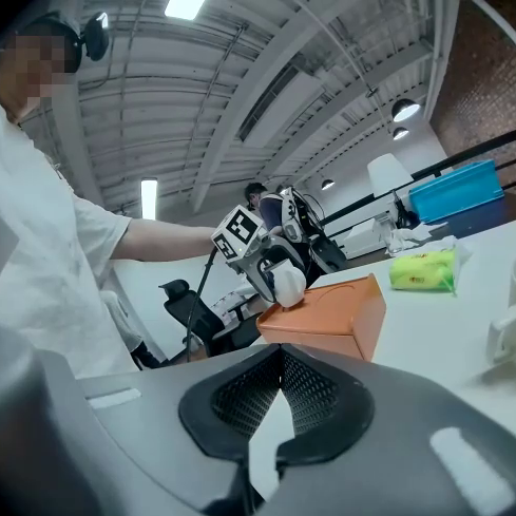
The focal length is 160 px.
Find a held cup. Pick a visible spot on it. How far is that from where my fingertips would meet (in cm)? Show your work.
Where the fingertips would meet: at (268, 339), depth ≈ 10.7 cm
Held cup: at (283, 283), depth ≈ 32.0 cm
Ahead = object depth − fingertip depth = 32.0 − 10.7 = 21.3 cm
Right of the fingertips ≈ 1.8 cm
Down from the fingertips ≈ -1.5 cm
Total distance = √(ahead² + right² + down²) = √(21.3² + 1.8² + (-1.5)²) = 21.4 cm
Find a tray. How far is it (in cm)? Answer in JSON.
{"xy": [330, 310], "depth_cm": 25.8}
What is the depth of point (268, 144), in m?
3.05
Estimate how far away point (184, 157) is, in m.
2.17
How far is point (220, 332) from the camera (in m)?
1.07
